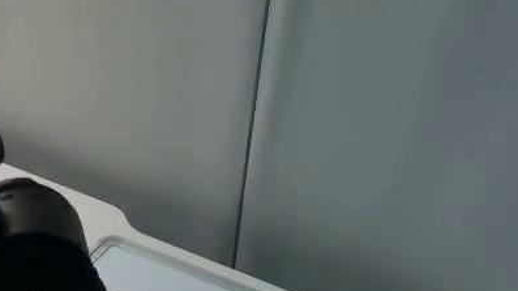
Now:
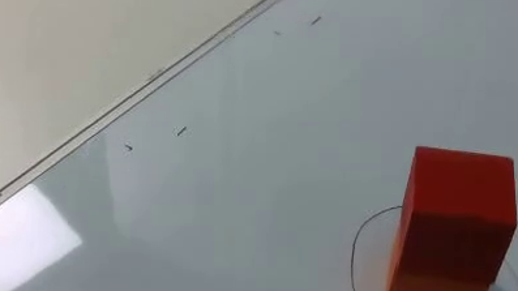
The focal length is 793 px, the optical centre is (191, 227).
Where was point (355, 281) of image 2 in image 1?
out of view
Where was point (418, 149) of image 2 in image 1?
out of view
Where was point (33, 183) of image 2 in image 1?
out of view
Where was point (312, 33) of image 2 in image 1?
out of view
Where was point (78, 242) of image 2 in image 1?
out of view
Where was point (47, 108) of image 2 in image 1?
out of view
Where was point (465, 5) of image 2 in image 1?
out of view
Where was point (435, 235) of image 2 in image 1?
out of view
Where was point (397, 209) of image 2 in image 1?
out of view
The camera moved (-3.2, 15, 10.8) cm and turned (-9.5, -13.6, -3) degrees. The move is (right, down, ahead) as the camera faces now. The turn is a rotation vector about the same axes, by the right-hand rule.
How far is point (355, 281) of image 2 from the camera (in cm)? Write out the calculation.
Same point in image 1: out of view, so can't triangulate
Depth by eye ≈ 49.6 cm
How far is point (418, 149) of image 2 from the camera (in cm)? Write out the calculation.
Same point in image 1: out of view, so can't triangulate
Depth by eye ≈ 43.1 cm
